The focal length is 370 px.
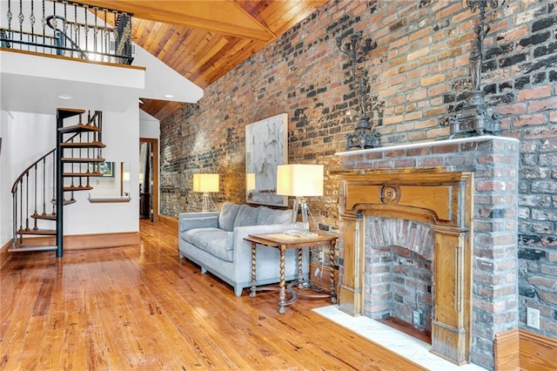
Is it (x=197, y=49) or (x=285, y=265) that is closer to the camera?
(x=285, y=265)

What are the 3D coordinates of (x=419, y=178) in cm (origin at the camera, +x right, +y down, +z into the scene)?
(98, -5, 257)

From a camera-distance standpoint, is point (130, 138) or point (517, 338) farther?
point (130, 138)

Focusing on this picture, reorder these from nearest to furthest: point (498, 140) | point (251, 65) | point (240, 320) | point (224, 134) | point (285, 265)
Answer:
point (498, 140)
point (240, 320)
point (285, 265)
point (251, 65)
point (224, 134)

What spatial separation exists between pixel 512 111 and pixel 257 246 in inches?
102

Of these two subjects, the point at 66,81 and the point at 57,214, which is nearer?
the point at 66,81

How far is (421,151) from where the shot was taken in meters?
2.71

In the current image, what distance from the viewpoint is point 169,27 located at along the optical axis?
608 cm

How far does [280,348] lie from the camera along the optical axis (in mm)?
2629

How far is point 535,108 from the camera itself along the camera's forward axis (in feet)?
7.33

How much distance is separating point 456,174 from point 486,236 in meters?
0.41

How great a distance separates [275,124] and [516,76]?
9.94 feet

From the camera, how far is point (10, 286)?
4.16 metres

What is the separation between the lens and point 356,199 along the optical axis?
321 cm

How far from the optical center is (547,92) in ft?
7.14

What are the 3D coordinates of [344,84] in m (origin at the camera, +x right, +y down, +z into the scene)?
(0.67, -1.04, 3.77)

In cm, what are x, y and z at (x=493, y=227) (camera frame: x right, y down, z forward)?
(130, 25, 222)

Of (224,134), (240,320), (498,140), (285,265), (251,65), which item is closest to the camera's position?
(498,140)

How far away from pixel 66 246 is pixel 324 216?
491cm

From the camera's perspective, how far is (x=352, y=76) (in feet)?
12.1

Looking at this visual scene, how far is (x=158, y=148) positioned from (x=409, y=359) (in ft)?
31.7

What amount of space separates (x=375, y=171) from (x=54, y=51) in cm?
626

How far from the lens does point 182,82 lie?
7.40 metres
